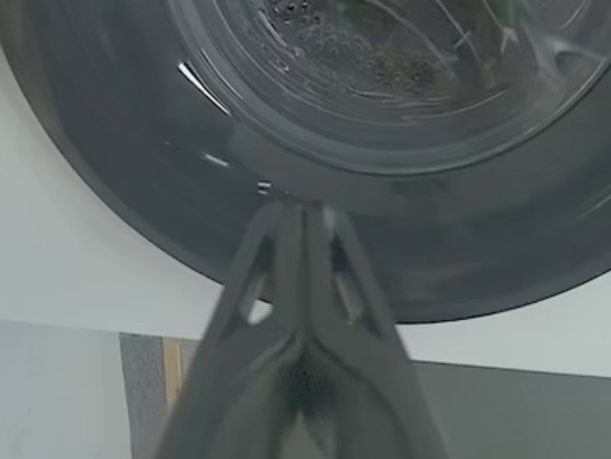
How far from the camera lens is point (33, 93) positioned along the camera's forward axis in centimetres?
47.9

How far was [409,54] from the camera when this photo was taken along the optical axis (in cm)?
48.1

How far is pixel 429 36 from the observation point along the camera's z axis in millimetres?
474

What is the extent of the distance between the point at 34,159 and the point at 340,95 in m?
0.226

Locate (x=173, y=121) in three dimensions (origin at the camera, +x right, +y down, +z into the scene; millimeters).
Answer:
(-85, -70, 491)

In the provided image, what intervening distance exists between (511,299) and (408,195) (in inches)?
3.54

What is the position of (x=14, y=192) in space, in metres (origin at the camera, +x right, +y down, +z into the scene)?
(-0.213, -0.027, 0.563)

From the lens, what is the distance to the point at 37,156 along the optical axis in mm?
545

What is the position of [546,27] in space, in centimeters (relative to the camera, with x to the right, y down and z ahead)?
(14.9, -12.4, 45.2)

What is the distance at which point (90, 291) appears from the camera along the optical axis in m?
0.596

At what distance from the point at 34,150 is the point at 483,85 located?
0.315 meters

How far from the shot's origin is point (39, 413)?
1186 mm

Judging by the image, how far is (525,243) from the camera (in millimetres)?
477

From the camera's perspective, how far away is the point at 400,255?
49.6cm

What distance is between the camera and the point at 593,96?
1.476 ft
